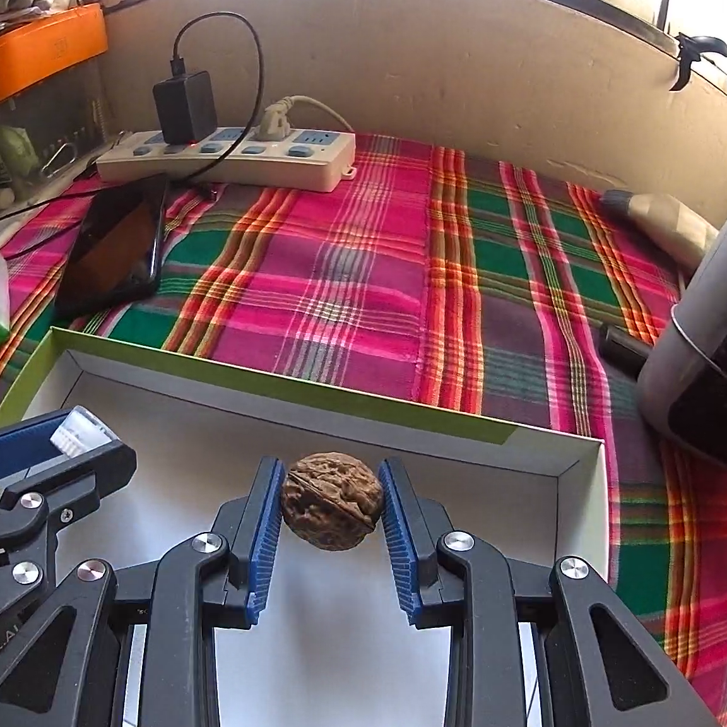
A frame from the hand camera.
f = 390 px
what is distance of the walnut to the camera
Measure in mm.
101 millimeters.
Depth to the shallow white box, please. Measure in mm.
102 millimeters.
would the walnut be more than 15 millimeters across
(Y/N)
Y.
